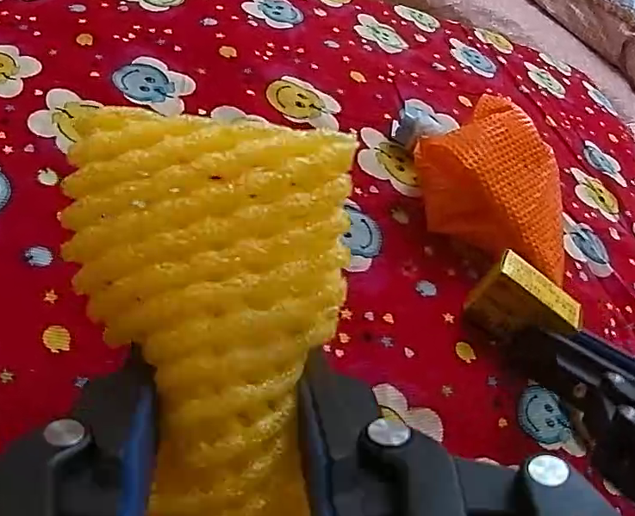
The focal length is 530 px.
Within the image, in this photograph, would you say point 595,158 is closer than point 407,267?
No

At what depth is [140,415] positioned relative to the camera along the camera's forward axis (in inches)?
3.27

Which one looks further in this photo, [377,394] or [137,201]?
[377,394]

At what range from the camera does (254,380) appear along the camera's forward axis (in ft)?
0.317

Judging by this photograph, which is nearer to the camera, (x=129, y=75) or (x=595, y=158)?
(x=129, y=75)

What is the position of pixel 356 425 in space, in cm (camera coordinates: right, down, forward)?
(0.7, 2.9, 8.8)

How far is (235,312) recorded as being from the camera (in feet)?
0.316

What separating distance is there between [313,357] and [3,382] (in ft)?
0.312

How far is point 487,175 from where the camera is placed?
0.666 ft

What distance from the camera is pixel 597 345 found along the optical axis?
193 millimetres

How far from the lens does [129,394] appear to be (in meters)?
0.088

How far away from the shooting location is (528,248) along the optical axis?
0.207m

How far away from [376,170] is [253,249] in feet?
0.499

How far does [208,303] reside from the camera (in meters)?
0.094

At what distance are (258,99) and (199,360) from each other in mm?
173

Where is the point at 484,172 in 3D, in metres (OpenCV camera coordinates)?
(0.067, -0.032, 0.203)

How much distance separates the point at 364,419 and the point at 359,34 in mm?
277

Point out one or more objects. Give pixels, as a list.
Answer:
- yellow foam net (211, 266)
